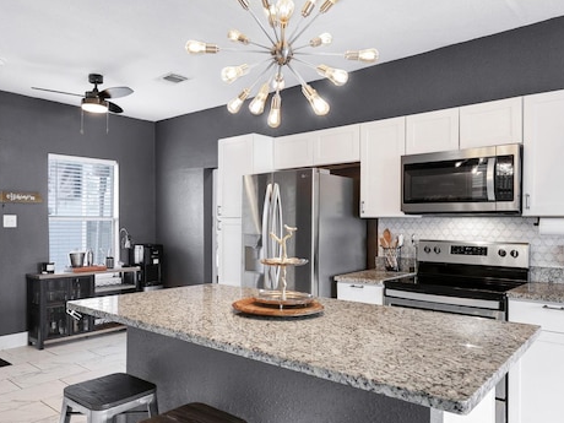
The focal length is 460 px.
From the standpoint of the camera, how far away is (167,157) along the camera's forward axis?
6099 mm

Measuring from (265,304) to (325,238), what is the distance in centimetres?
186

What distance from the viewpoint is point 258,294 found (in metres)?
2.36

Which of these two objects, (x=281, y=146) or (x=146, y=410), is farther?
(x=281, y=146)

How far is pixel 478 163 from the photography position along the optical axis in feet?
10.6

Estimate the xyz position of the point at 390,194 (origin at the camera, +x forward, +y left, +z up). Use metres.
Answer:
(3.74, -0.85, 0.13)

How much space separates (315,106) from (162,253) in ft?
14.3

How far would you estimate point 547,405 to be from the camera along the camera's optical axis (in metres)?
2.70

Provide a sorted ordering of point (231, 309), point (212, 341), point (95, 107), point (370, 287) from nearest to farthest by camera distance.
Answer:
1. point (212, 341)
2. point (231, 309)
3. point (370, 287)
4. point (95, 107)

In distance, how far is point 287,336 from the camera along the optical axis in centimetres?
155

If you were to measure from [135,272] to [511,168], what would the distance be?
14.1 ft

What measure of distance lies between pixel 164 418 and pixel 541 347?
219 centimetres

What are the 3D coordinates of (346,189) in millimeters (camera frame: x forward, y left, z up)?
(4025, -546, 188)

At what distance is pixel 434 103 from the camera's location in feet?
12.6

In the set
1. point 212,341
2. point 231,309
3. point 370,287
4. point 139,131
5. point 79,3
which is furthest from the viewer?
point 139,131

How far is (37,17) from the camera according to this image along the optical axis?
308cm

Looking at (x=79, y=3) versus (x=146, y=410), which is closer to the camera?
(x=146, y=410)

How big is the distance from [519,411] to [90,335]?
4293 mm

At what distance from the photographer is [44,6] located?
293cm

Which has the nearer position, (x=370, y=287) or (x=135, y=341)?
(x=135, y=341)

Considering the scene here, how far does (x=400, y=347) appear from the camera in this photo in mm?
1453

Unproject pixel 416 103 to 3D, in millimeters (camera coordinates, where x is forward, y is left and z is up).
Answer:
(3929, -1101, 889)

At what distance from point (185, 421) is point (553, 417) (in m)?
2.18
